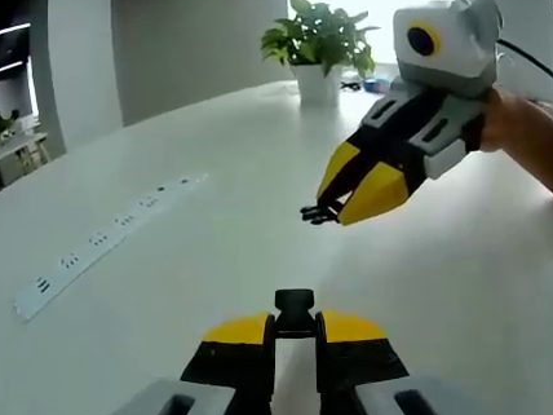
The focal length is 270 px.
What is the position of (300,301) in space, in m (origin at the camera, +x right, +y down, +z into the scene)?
(0.012, 0.048, 0.134)

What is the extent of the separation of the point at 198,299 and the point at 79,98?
8.005 feet

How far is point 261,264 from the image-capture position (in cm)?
21.7

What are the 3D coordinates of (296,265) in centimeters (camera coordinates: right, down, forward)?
(1.6, 4.6, 21.3)

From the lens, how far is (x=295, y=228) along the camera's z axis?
0.839 feet

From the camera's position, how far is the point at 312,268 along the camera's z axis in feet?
0.68

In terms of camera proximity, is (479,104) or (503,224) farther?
(503,224)

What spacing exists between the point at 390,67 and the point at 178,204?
202.6 centimetres

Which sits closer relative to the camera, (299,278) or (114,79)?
(299,278)

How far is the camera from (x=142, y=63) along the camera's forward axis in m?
2.59

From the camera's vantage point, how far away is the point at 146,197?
1.101ft

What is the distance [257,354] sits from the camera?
7.8cm

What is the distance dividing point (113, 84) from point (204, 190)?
246.5cm

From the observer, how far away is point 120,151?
0.55 m

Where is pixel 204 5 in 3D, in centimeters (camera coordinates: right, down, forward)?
(-71.8, -191.3, 204.8)

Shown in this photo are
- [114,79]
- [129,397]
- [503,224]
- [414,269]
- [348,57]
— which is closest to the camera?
[129,397]

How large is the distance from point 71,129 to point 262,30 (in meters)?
1.86

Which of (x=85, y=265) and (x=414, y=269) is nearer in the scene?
(x=414, y=269)

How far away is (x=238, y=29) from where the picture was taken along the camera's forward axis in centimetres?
208.5

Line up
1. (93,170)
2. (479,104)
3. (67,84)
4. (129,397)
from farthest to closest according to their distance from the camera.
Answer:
1. (67,84)
2. (93,170)
3. (479,104)
4. (129,397)

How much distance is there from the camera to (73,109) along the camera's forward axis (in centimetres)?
171.5

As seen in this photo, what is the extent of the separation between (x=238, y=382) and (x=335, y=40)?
0.83 meters

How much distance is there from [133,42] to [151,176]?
3.19m
